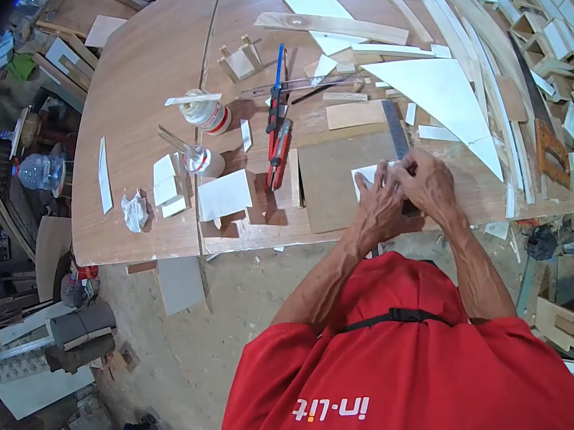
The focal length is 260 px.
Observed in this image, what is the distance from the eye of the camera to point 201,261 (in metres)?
1.496

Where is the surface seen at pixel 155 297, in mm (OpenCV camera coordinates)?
(-982, 563, 1642)

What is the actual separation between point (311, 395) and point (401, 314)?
209mm

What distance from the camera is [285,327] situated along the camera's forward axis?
0.338 metres

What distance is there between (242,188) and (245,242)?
0.132m

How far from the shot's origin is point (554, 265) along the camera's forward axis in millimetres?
908

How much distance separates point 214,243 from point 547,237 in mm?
1641

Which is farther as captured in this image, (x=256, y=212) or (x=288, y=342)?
(x=256, y=212)

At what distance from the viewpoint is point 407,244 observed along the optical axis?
1196mm

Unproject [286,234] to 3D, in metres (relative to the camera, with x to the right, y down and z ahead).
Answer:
(-0.001, 0.042, 0.565)

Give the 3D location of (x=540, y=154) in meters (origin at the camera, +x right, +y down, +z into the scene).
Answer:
(0.530, -0.150, 0.346)

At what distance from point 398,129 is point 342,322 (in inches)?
15.68

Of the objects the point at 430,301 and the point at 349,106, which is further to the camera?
the point at 349,106

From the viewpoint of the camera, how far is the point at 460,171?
0.467 metres

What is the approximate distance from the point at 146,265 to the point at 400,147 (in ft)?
3.485

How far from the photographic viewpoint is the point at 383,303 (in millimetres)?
374

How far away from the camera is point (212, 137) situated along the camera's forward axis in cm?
62.2

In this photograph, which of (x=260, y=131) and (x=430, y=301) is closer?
(x=430, y=301)

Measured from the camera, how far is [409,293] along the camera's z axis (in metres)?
0.373

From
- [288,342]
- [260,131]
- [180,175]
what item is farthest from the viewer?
[180,175]

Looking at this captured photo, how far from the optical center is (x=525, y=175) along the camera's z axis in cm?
39.5

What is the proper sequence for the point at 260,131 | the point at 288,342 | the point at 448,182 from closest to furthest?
the point at 288,342 < the point at 448,182 < the point at 260,131

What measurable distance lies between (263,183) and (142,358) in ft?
6.486
